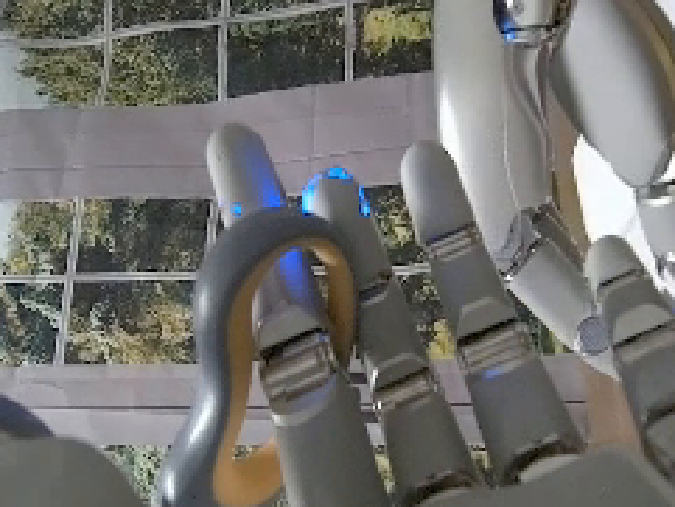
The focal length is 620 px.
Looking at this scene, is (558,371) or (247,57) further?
(247,57)

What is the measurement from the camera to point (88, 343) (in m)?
0.861

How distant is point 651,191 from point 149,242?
0.791 meters

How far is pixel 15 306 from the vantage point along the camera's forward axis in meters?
0.889

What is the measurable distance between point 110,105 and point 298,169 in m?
0.327

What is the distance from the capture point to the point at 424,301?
0.829 metres

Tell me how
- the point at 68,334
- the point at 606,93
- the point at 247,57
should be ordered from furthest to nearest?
the point at 247,57 → the point at 68,334 → the point at 606,93

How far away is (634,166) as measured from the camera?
21.6cm

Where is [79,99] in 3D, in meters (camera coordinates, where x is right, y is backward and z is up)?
(-0.403, -1.034, 0.216)

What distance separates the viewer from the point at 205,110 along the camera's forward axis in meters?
1.001

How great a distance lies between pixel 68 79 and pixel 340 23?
0.444 meters

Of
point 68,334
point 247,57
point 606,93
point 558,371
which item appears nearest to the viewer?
point 606,93

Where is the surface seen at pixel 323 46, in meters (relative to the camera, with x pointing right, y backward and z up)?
(-0.018, -0.981, 0.281)

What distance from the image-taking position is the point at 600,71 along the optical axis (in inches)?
8.40

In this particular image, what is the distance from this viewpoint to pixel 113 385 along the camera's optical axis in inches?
32.99

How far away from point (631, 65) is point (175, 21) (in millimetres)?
961

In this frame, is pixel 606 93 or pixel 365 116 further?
pixel 365 116

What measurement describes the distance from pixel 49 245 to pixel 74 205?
65 mm

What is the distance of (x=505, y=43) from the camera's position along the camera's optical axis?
0.752 feet

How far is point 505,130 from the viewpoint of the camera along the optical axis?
229 mm

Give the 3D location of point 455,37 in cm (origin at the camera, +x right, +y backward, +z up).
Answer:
(4.4, -23.7, 7.1)

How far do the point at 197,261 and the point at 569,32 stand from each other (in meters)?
0.733
